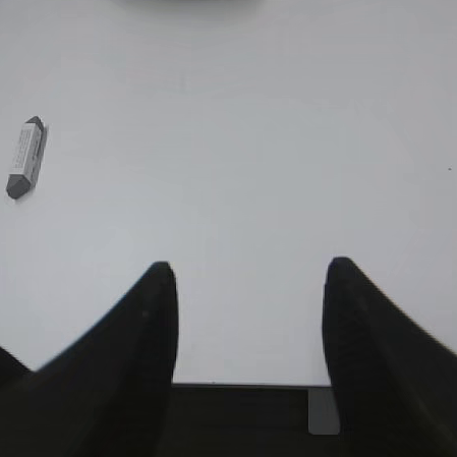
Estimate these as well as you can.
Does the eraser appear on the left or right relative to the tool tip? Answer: Left, judging by the image.
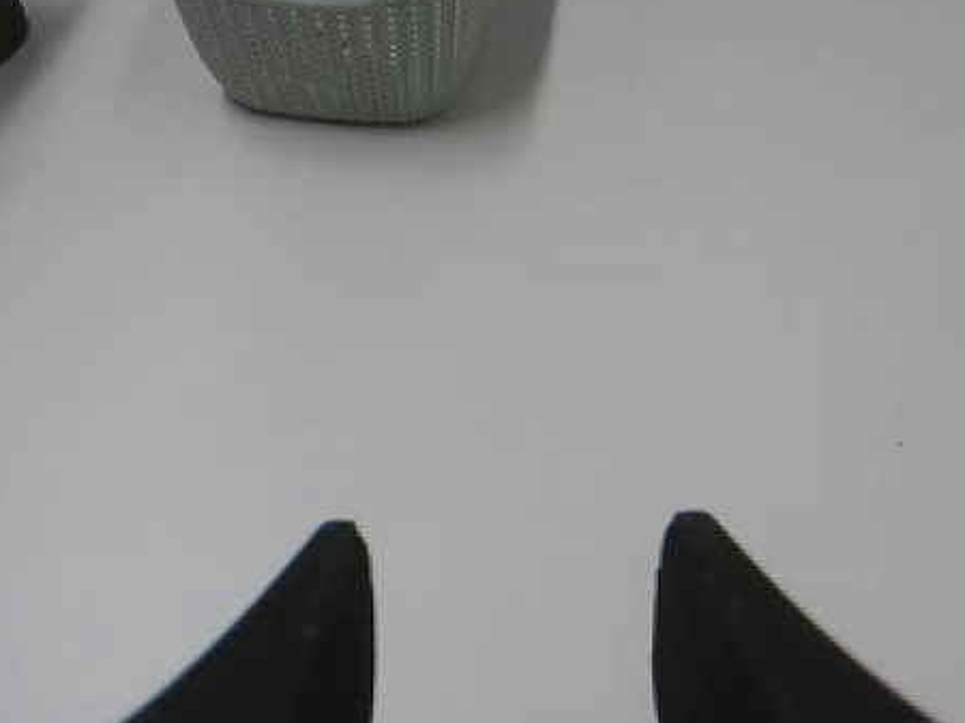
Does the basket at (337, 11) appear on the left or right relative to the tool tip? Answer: Left, judging by the image.
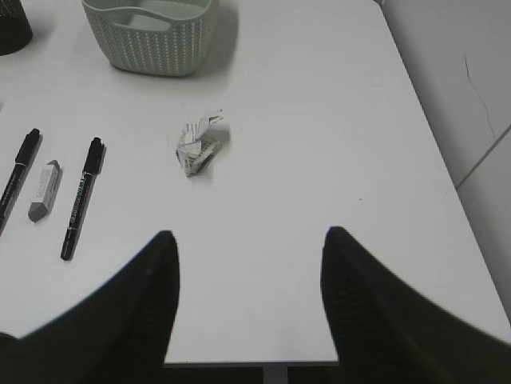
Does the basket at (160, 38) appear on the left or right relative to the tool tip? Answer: Left, judging by the image.
